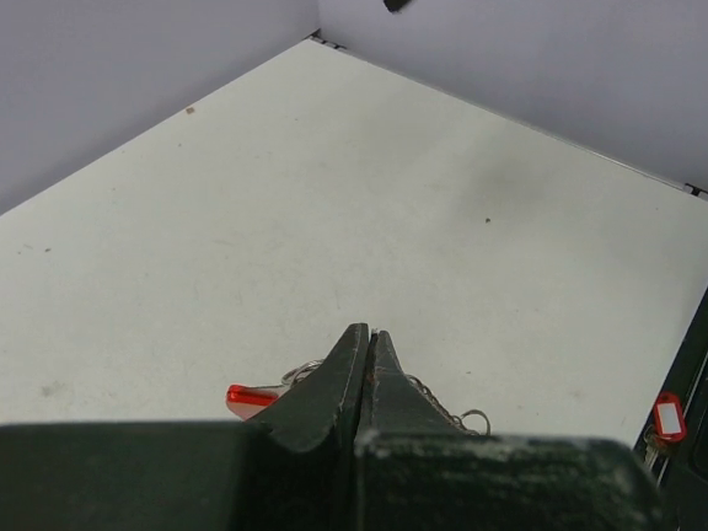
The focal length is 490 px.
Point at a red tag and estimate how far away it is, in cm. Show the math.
Pixel: (670, 418)
Edges: (664, 392), (673, 442)
Apparent size = sqrt((673 - 664)**2 + (442 - 392)**2) = 51 px
Physical size ~ 4.4 cm
Depth = focal length * physical size / apparent size = 490 * 4.4 / 51 = 42.3 cm
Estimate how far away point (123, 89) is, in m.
0.619
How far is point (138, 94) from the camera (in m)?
0.638
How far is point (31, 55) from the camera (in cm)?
51.9
